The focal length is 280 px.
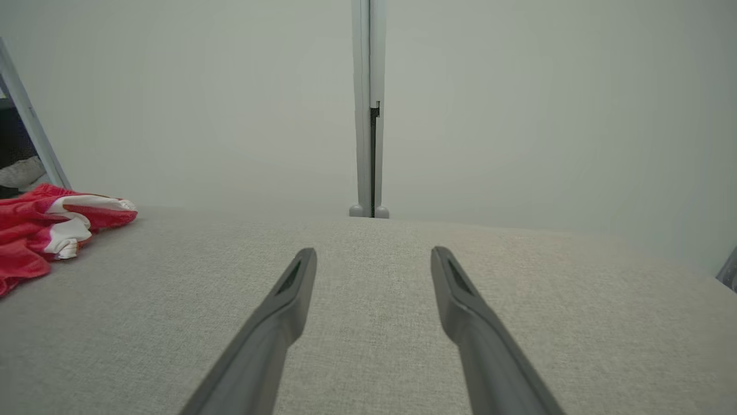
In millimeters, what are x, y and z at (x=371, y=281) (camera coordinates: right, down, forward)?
(2, 52, 289)

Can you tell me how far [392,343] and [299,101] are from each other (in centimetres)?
63.1

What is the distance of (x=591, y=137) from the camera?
24.26 inches

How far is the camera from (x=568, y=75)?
57.0 cm

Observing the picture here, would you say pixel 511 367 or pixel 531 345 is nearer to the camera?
pixel 511 367

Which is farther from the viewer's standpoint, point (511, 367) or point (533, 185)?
point (533, 185)

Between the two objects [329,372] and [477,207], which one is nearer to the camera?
[329,372]

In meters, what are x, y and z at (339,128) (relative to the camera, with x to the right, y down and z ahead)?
(-0.072, -0.250, 0.690)

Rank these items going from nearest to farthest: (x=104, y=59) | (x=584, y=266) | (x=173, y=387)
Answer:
(x=173, y=387) < (x=584, y=266) < (x=104, y=59)

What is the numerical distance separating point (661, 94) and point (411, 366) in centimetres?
77.5

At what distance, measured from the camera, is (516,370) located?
0.199 feet

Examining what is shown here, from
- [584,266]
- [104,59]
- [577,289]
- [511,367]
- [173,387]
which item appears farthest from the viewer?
[104,59]

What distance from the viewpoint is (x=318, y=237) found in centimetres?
37.2

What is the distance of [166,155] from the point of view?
2.594 ft

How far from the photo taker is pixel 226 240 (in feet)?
1.181

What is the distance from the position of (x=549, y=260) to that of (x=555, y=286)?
0.189 feet

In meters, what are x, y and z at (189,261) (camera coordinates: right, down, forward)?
(-0.204, 0.035, 0.317)

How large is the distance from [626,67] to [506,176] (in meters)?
0.305

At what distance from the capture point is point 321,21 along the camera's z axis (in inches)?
23.32

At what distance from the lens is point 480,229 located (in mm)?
414

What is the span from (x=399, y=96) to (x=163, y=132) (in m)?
0.646

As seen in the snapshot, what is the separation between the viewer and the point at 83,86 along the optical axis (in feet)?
2.383

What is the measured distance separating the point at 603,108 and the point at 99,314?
0.884 m
